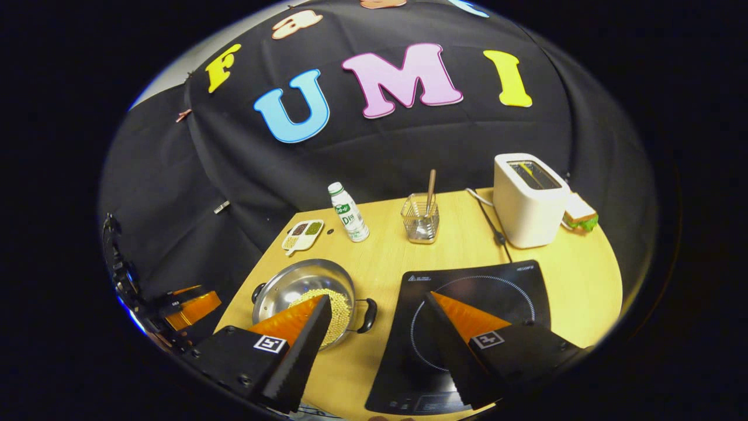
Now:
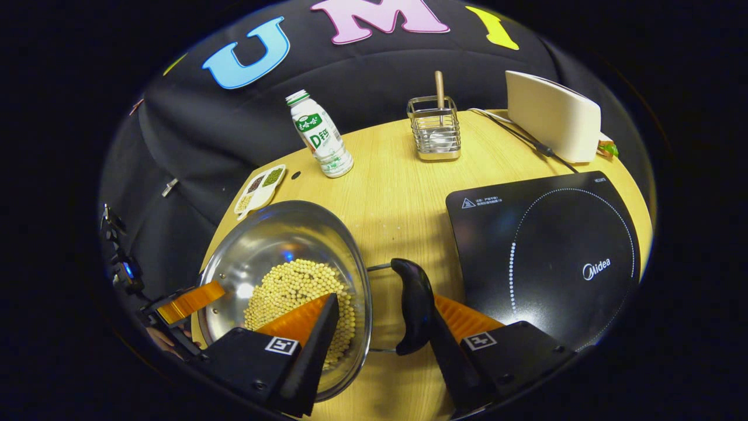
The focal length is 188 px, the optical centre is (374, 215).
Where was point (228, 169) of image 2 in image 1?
[275, 206]
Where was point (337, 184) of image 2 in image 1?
[356, 247]
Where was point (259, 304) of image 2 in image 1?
hidden
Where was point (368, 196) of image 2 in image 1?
[372, 260]
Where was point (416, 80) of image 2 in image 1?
[429, 155]
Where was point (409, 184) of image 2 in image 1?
[397, 257]
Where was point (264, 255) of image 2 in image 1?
[306, 285]
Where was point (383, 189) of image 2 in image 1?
[381, 257]
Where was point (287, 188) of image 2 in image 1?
[323, 240]
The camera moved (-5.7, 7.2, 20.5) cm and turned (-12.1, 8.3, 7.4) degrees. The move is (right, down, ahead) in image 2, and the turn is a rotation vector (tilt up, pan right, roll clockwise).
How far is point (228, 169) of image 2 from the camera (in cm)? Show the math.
Same point in image 1: (275, 206)
Lens distortion: too large to triangulate
Depth by eye: about 59.7 cm
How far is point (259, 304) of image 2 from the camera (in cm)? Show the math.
Same point in image 1: hidden, so can't triangulate
Depth by eye: about 19.3 cm
